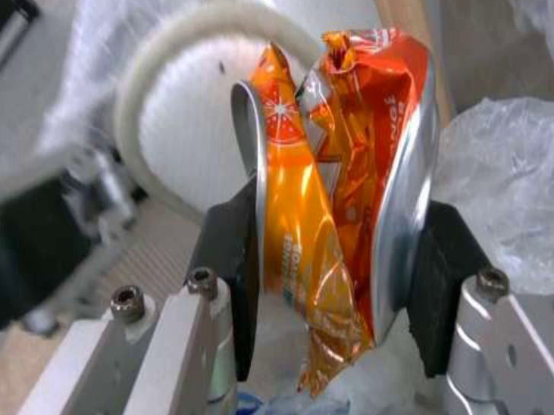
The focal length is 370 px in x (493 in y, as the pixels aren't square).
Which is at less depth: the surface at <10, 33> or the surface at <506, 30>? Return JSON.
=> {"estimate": "surface at <506, 30>"}
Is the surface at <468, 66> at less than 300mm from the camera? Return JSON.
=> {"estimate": false}
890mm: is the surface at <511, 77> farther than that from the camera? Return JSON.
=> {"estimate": false}
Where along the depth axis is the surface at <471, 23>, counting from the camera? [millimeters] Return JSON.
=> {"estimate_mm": 544}
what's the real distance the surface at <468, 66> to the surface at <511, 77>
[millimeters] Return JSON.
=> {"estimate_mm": 58}
